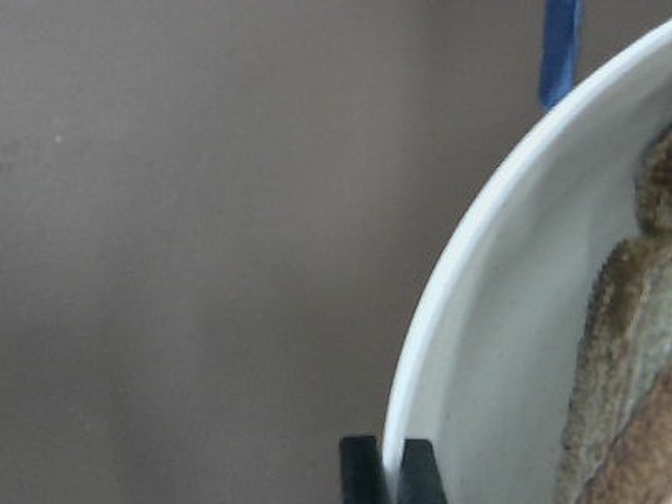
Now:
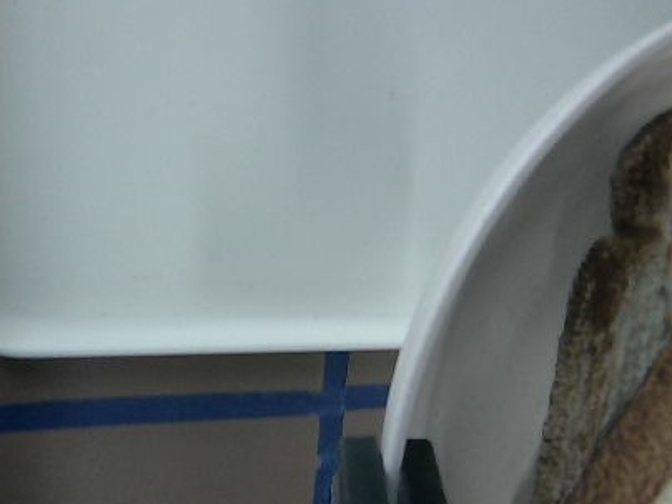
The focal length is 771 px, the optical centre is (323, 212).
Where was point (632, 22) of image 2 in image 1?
out of view
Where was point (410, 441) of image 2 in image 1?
on the gripper
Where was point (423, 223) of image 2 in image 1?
out of view
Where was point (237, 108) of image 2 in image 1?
out of view
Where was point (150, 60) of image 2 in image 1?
out of view
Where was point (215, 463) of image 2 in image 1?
out of view
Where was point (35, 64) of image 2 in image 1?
out of view
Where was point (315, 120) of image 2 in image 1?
out of view
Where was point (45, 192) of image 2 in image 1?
out of view
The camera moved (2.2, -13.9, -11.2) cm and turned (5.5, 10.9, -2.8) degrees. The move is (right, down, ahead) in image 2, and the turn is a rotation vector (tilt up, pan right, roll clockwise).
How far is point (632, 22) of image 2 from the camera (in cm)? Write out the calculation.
In image 1: out of view, so can't triangulate
Depth by eye ~ 32.0 cm
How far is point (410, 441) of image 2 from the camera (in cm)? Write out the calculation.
In image 1: it moves with the camera, so can't triangulate
Depth by eye ~ 15.4 cm
